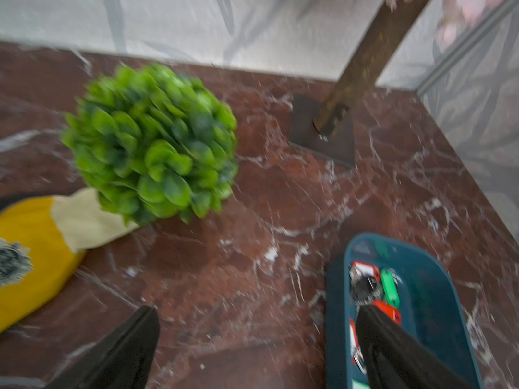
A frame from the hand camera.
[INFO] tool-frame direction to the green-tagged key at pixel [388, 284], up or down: down
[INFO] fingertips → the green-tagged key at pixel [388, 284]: 31.9 cm
